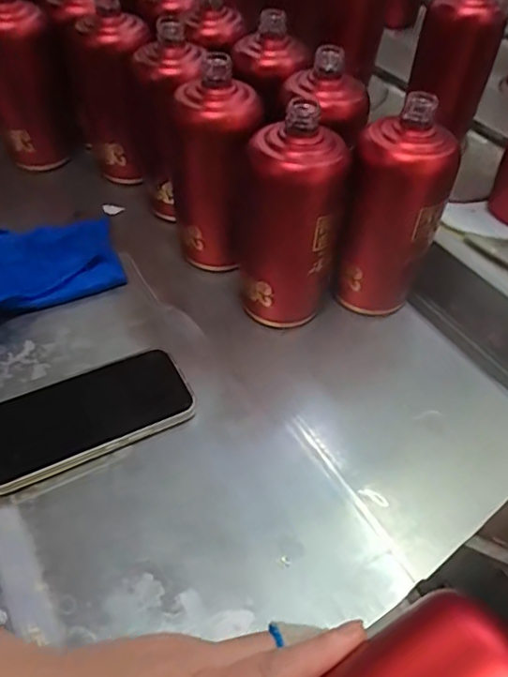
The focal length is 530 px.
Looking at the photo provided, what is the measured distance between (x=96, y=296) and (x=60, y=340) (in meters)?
0.06

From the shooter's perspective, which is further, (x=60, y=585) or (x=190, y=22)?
(x=190, y=22)

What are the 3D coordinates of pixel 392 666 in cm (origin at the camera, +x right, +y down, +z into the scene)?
(5.5, 12.9, 20.8)

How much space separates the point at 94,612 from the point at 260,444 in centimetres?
15.7

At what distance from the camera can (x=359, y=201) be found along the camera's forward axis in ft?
1.40

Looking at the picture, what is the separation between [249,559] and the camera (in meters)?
0.34

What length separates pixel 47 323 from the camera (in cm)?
46.3

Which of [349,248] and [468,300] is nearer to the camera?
[349,248]

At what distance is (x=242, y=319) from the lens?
1.614 ft

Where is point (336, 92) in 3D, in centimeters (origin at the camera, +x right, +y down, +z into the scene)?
(7.1, -21.1, 45.2)

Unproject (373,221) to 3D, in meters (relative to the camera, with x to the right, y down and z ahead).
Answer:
(0.099, -0.097, 0.437)

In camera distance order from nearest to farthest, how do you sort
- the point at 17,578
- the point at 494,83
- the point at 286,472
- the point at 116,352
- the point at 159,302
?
the point at 17,578 < the point at 286,472 < the point at 116,352 < the point at 159,302 < the point at 494,83

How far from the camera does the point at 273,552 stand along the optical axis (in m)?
0.34

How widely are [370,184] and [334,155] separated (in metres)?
0.05

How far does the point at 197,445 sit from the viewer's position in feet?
1.30

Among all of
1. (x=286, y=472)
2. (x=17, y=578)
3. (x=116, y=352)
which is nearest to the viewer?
(x=17, y=578)

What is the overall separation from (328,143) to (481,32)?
0.29 m

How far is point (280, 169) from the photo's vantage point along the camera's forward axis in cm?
38.9

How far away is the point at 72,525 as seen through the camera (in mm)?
351

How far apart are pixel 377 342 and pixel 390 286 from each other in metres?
0.05

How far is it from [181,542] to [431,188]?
12.50 inches

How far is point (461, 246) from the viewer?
1.752ft

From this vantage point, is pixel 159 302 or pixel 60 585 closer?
pixel 60 585
